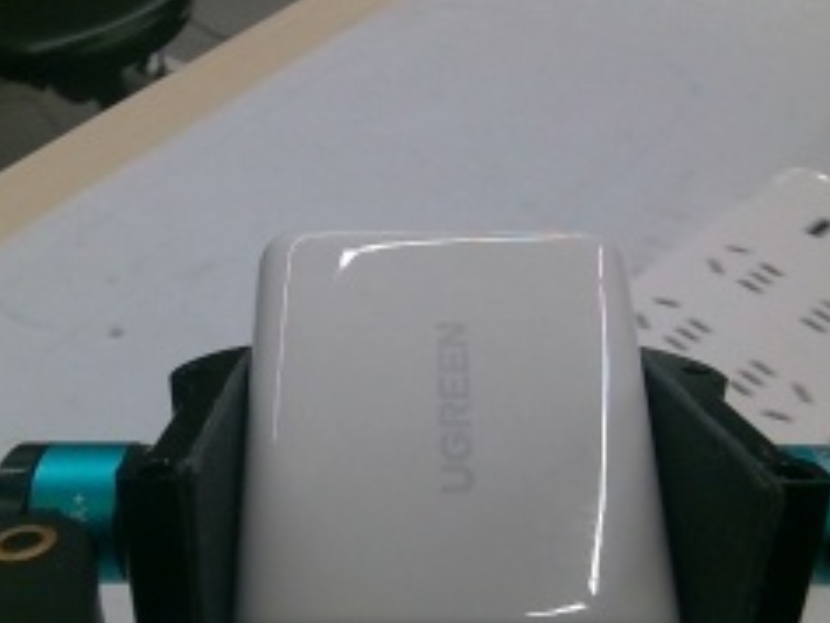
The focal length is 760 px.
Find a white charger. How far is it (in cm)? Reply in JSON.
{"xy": [457, 523], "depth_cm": 8.6}
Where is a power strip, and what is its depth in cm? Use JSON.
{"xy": [817, 288], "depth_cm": 27.0}
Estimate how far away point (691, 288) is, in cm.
27.3
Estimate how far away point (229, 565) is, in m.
0.09
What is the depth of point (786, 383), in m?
0.25
